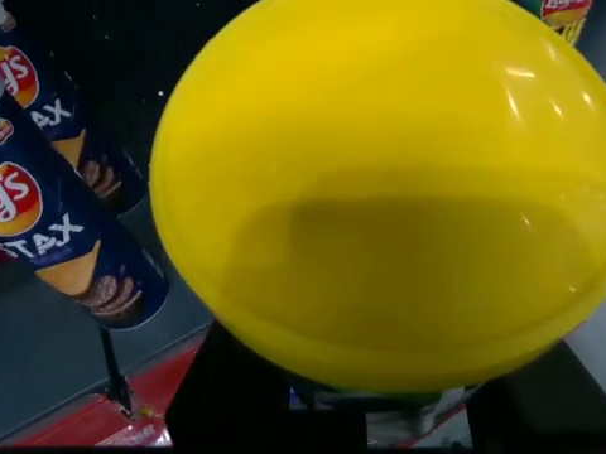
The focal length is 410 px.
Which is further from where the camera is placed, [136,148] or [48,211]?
[136,148]

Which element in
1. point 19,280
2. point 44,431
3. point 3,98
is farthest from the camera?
point 19,280

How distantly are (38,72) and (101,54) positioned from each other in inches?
5.44

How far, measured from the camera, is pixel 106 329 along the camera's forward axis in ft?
1.172

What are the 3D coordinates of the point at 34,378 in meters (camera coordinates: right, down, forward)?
(-0.211, 0.121, 0.341)

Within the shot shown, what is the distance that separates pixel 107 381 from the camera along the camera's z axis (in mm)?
327

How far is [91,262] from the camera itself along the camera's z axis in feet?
0.927

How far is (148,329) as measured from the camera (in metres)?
0.346

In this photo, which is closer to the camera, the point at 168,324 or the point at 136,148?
the point at 168,324

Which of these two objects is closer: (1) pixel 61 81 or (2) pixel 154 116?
(1) pixel 61 81

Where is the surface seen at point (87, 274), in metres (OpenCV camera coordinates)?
(-0.143, 0.032, 0.286)

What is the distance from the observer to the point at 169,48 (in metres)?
0.472

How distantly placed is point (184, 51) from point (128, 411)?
375 mm

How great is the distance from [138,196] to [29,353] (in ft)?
0.549

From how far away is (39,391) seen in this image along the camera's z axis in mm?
333

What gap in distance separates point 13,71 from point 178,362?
24.7 cm

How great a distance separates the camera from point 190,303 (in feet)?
1.162

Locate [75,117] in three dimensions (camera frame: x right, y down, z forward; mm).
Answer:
(-189, -91, 360)

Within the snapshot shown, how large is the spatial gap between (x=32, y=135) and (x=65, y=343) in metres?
0.197

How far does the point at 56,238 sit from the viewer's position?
0.259m

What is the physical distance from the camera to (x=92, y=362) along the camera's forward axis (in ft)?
1.118

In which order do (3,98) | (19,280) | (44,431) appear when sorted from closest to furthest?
(3,98)
(44,431)
(19,280)

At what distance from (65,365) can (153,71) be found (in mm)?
320
